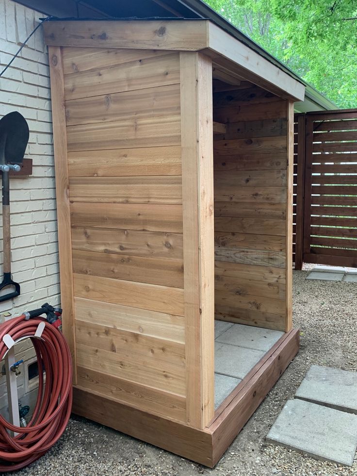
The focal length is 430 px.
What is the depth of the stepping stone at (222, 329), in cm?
392.6
